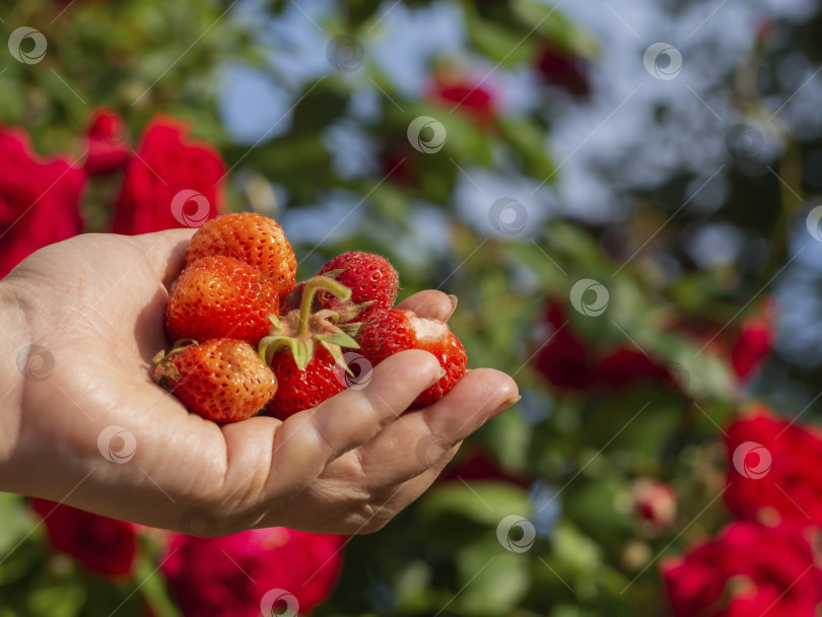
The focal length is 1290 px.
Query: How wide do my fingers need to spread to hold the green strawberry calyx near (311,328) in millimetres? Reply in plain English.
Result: Approximately 33 millimeters.
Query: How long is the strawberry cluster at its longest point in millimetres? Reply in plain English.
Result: Roughly 91 millimeters at its longest.
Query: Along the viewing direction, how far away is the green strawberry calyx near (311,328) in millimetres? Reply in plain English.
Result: Estimated at 407 millimeters.
